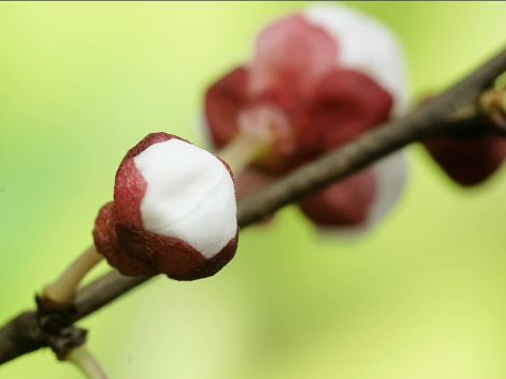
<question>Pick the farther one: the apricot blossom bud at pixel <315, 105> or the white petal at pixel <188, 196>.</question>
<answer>the apricot blossom bud</answer>
